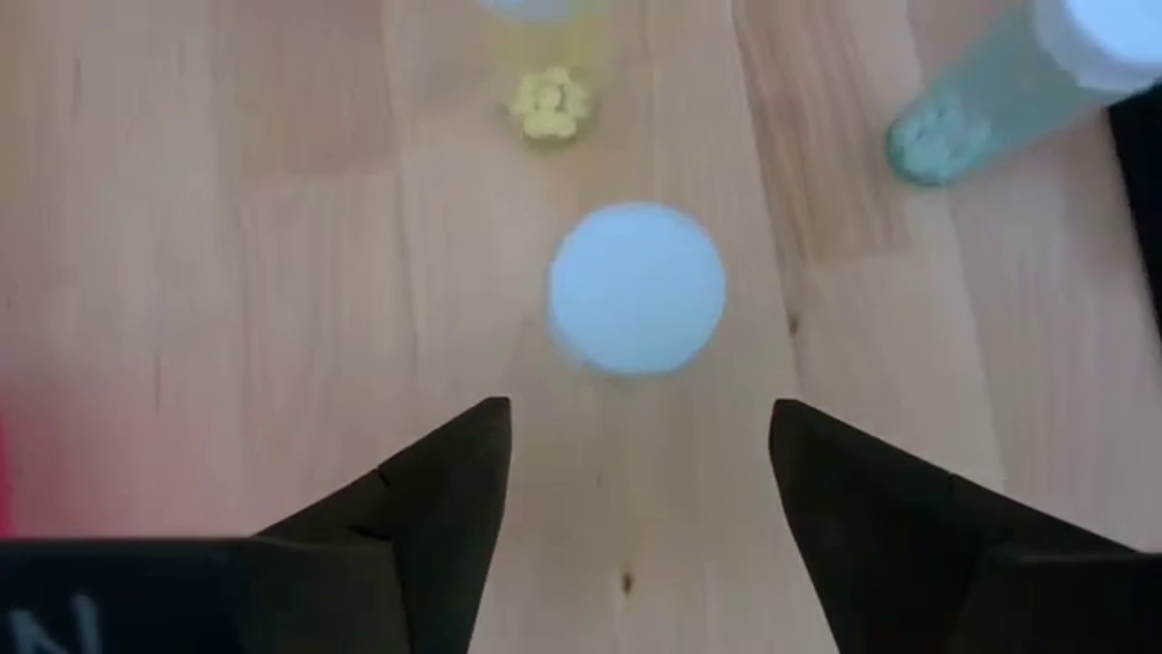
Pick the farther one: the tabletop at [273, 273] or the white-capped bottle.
It's the tabletop.
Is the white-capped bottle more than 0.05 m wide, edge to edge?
no
